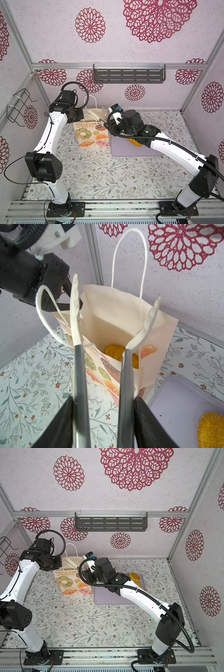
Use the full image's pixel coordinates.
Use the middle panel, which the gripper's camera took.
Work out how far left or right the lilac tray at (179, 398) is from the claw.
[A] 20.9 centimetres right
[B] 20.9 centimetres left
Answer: A
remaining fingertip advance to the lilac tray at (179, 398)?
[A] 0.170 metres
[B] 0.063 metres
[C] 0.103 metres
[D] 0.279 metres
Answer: A
